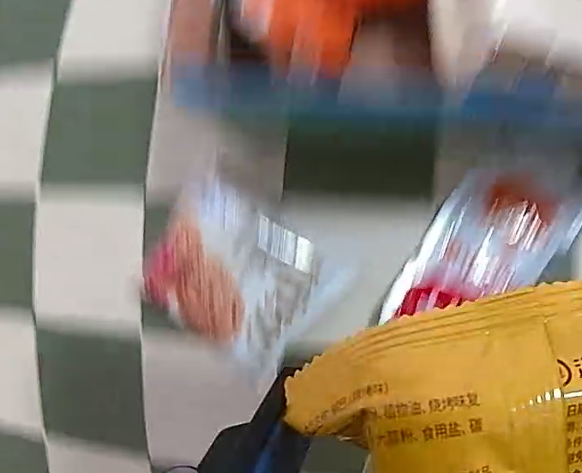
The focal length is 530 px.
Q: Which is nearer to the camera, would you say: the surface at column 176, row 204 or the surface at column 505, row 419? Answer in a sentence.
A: Out of the surface at column 176, row 204 and the surface at column 505, row 419, closest to the camera is the surface at column 505, row 419.
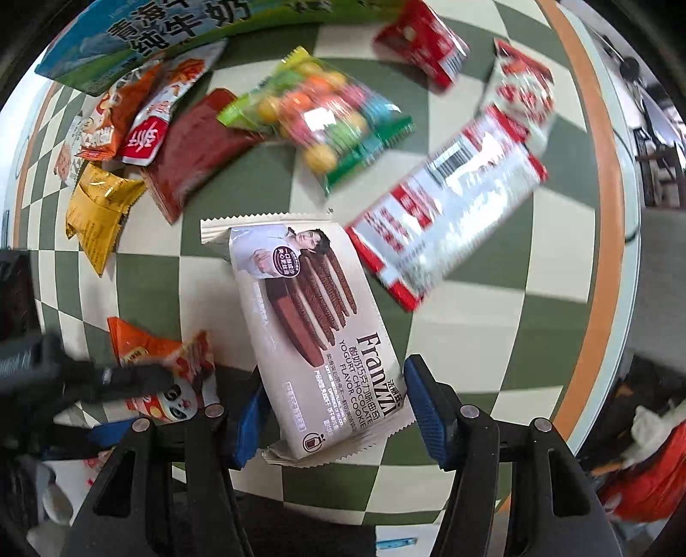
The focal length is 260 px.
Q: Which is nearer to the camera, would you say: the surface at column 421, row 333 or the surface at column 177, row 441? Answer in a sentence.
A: Out of the surface at column 421, row 333 and the surface at column 177, row 441, closest to the camera is the surface at column 177, row 441.
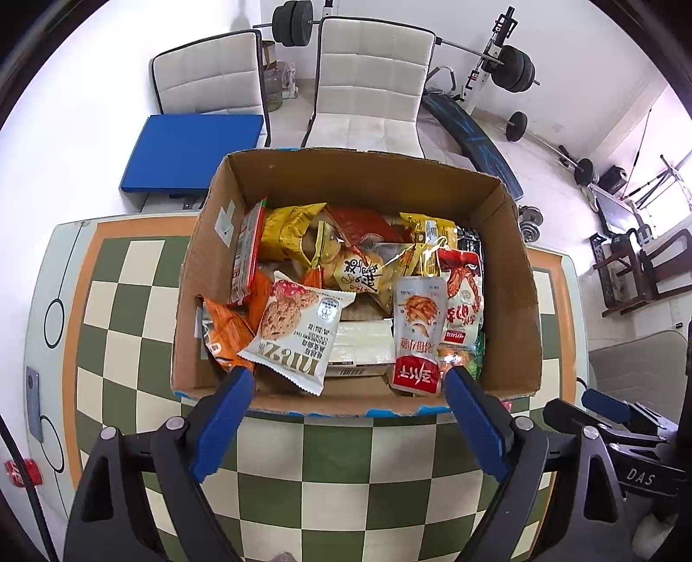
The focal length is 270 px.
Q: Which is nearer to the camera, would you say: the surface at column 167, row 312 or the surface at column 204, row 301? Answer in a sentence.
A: Out of the surface at column 167, row 312 and the surface at column 204, row 301, closest to the camera is the surface at column 204, row 301.
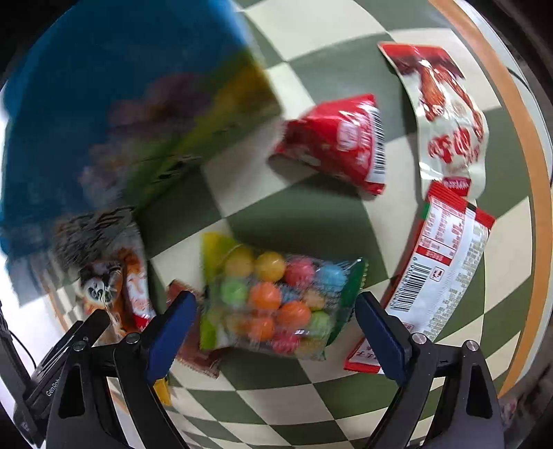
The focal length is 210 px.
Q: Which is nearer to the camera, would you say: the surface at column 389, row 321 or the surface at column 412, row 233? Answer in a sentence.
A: Out of the surface at column 389, row 321 and the surface at column 412, row 233, closest to the camera is the surface at column 389, row 321.
